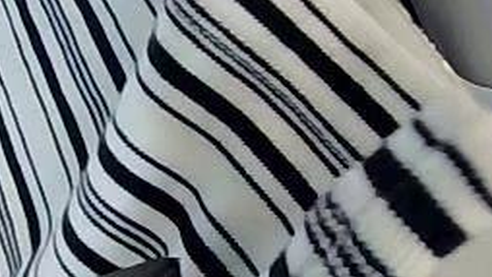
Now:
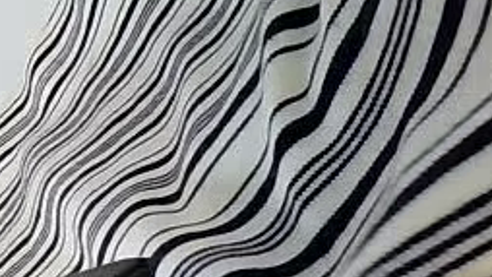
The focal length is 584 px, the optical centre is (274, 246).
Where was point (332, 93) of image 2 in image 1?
moved
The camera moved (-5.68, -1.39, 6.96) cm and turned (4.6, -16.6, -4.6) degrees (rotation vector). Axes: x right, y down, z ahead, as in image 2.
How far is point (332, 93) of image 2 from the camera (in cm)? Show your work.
In image 1: it moved, so can't triangulate
Estimated depth ≈ 11.7 cm
